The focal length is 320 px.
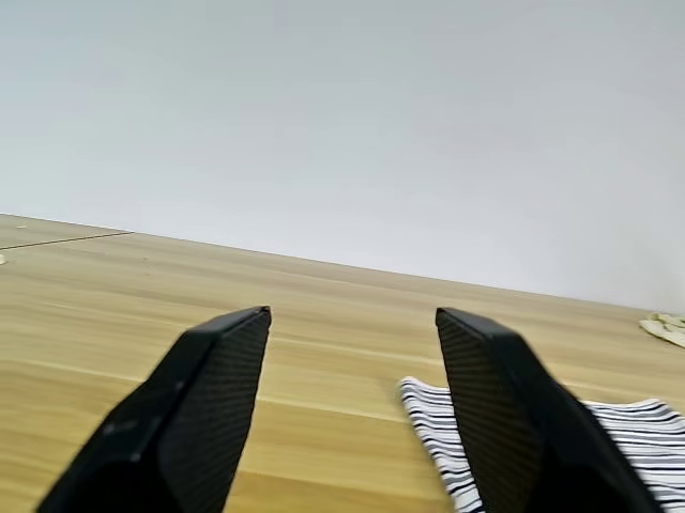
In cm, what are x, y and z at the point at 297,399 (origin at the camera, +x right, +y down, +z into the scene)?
(-4.2, 10.1, 27.0)

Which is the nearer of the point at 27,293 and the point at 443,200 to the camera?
the point at 27,293

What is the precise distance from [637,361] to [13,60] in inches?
43.84

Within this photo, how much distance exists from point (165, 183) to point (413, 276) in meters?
0.509

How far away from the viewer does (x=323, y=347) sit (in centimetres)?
35.9

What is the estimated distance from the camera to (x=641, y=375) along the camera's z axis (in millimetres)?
411

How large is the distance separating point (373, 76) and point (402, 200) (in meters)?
0.216

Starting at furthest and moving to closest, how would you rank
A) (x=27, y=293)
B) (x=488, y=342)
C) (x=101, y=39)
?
(x=101, y=39), (x=27, y=293), (x=488, y=342)

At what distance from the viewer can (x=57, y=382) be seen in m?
0.243

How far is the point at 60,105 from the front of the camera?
0.571 m

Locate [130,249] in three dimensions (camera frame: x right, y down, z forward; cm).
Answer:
(-38.3, -5.1, 57.3)

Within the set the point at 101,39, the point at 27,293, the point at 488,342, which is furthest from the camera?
the point at 101,39

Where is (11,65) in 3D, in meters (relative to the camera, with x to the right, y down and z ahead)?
(-0.593, -0.376, 0.549)

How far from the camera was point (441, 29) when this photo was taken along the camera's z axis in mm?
542

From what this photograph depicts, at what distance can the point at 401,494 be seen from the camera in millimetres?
201

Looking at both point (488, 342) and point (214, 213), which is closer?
point (488, 342)

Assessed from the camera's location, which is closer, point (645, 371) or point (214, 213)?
point (645, 371)

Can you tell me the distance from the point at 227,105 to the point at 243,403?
1.995 ft

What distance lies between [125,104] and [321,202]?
37.9cm

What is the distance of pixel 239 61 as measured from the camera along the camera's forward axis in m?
0.544

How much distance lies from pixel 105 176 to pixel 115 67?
0.616 ft

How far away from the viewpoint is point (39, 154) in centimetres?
59.7

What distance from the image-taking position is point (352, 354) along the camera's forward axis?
355 mm
